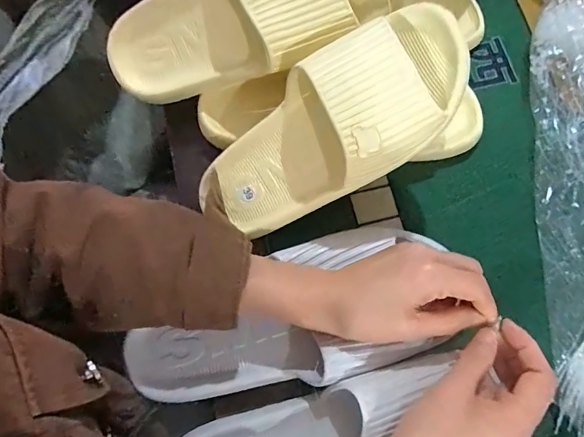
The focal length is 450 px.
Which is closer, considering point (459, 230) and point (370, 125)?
point (370, 125)

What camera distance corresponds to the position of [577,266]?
38.8 centimetres

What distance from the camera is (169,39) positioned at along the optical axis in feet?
1.331

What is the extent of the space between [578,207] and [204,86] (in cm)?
36.3

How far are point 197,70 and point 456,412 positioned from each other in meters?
0.339

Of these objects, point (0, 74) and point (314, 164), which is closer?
point (314, 164)

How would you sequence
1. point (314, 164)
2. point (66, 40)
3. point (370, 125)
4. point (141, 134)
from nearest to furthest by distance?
point (370, 125) → point (314, 164) → point (66, 40) → point (141, 134)

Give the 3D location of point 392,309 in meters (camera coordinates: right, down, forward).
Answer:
(0.068, 0.062, 0.303)

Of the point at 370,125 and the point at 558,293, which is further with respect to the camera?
the point at 558,293

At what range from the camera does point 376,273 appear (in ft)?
1.020

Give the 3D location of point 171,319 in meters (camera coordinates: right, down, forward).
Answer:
(-0.083, 0.070, 0.325)

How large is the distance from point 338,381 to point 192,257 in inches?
5.34

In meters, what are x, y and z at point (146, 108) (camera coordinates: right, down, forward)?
(-0.197, -0.152, 0.636)

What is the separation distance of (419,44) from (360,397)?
0.258 m

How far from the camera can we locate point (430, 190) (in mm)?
415

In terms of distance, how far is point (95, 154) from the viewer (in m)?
0.636

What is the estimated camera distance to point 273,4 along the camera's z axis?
341 mm

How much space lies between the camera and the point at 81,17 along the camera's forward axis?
0.523 metres

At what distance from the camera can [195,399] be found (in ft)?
1.189

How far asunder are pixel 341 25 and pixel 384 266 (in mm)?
190

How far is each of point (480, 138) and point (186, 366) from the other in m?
0.333

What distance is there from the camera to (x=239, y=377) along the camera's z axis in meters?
0.356

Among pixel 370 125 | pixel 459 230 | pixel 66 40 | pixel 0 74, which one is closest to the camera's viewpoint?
pixel 370 125
